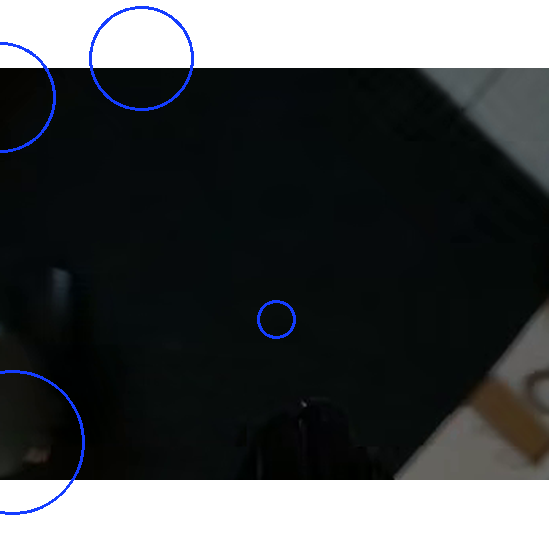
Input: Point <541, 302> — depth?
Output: About 681mm.
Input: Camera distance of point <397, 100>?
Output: I'd say 658mm.
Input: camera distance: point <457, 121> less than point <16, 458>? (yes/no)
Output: no
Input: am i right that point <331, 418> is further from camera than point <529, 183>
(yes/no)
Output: no
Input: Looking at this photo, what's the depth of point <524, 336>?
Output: It's about 679mm away.
